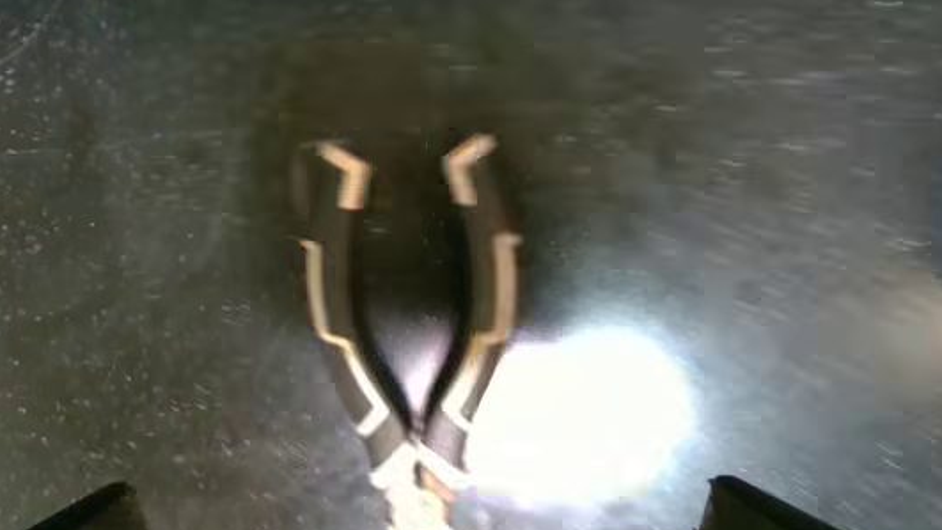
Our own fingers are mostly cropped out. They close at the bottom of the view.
<question>What's the distance between the gripper's fingertips and the pliers in cm? Answer in a sentence.</question>
<answer>I estimate 7.0 cm.</answer>
